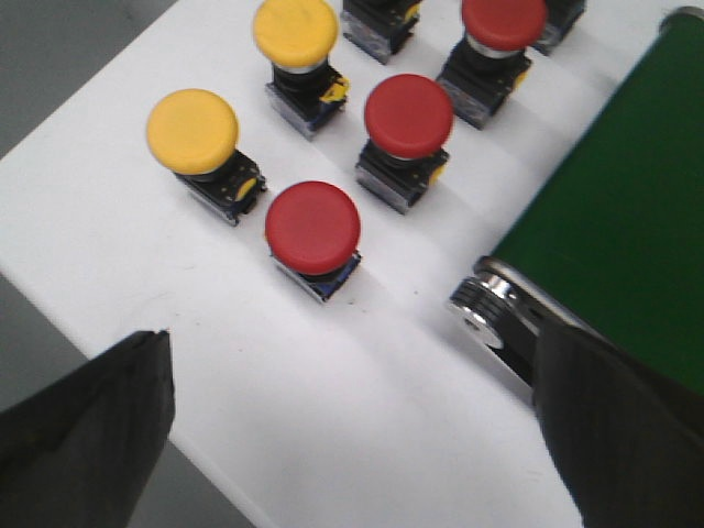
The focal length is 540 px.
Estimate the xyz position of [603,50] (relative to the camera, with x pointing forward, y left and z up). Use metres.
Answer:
(0.322, -0.148, 0.112)

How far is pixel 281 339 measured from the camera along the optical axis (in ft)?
0.899

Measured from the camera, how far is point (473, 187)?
297 mm

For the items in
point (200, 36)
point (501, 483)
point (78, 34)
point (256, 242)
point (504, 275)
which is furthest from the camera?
point (78, 34)

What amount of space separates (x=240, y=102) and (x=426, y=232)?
0.131m

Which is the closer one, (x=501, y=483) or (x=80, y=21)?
(x=501, y=483)

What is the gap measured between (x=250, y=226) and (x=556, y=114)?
0.603 feet

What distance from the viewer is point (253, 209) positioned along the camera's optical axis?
29.4 centimetres

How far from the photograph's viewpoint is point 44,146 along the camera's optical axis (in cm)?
30.3

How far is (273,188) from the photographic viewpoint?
0.976ft

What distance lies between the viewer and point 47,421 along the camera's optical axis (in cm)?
6.7

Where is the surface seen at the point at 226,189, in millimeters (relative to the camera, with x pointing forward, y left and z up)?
(256, 60, 24)

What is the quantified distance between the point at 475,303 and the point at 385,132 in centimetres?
7.8

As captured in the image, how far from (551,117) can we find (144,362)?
27.9 centimetres

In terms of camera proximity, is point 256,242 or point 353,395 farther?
point 256,242

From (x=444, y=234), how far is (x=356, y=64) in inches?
4.53

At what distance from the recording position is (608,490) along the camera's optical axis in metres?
0.081

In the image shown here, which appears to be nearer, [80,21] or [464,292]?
[464,292]

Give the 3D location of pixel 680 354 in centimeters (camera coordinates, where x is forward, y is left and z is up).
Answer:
(20.5, -12.3, -4.3)

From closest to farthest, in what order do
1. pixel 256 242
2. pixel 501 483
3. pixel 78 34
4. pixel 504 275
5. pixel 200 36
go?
pixel 504 275 < pixel 501 483 < pixel 256 242 < pixel 200 36 < pixel 78 34

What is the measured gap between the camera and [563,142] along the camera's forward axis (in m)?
0.305

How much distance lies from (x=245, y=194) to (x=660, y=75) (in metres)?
0.196

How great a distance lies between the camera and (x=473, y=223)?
0.292m
